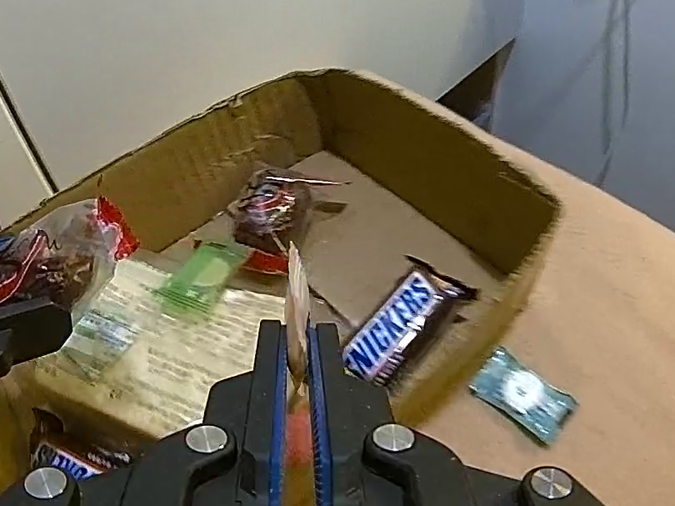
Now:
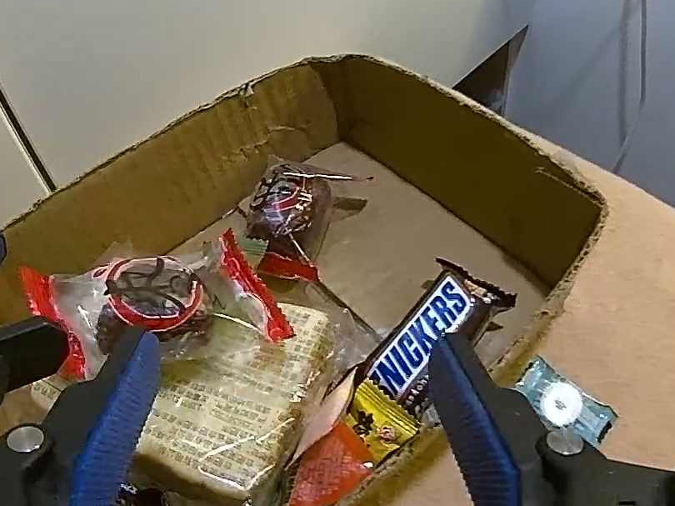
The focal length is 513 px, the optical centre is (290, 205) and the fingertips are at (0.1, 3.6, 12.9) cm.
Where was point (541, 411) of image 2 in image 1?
[502, 397]
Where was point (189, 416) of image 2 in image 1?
[177, 390]
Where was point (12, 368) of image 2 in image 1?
[18, 342]
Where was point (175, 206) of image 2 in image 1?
[167, 207]
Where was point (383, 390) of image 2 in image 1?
[354, 373]
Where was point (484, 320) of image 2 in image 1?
[448, 312]
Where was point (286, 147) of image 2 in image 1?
[271, 154]
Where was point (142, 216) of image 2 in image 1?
[137, 215]
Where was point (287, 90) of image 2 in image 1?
[272, 101]
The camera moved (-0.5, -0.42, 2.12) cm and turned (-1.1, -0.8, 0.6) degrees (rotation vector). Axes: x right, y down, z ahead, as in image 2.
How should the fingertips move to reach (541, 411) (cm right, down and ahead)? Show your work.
Same point in image 1: (502, 397)
Lens distortion: too large to triangulate
Depth by eye ≈ 17.1 cm
Right of the camera ≈ 9.8 cm
Down from the camera ≈ 8.0 cm
Offset = (right, down, depth) − fingertips = (9.8, 8.0, 17.1) − (0.1, 3.6, 12.9) = (9.7, 4.4, 4.2) cm
Would closing now pinch that exact spot? no
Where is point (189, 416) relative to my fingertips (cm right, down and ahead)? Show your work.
Same point in image 1: (177, 390)
Lens distortion: significant, but it mostly cancels in the depth
With the camera's turn undone = (177, 390) rotated by (1.1, 0.8, -0.6) degrees = (187, 380)
Parallax in y = 380 − 416 = -36 px
Pixels from centre = 380 − 205 = 175 px
Depth = (focal length × move down − pixels from centre × move ahead) ÷ parallax = (513 × (-0.42) − 175 × 2.12) ÷ (-36) = (-215.46 − 371) ÷ (-36) = -586.46 ÷ (-36) = 16.3 cm
Right of the camera ≈ -3.5 cm
Down from the camera ≈ 7.2 cm
Offset = (right, down, depth) − fingertips = (-3.5, 7.2, 16.3) − (0.1, 3.6, 12.9) = (-3.6, 3.6, 3.4) cm
Would closing now pinch that exact spot? no
